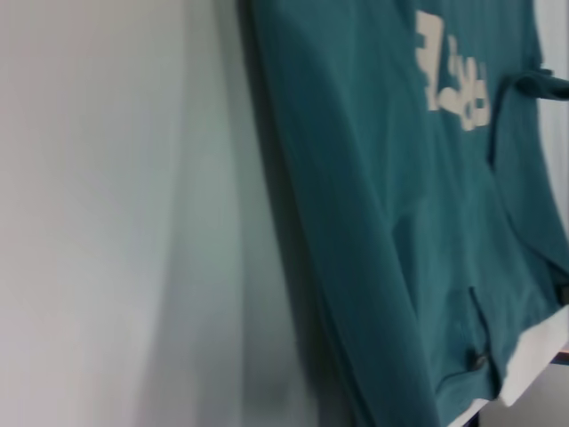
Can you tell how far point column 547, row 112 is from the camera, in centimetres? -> 64.4
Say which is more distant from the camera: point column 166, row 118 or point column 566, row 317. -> point column 566, row 317
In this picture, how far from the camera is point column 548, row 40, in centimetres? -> 64.4
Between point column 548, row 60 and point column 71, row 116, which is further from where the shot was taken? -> point column 548, row 60
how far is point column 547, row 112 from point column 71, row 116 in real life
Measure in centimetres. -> 62.5
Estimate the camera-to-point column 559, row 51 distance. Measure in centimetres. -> 71.6
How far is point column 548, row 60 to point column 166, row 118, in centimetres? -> 60.2
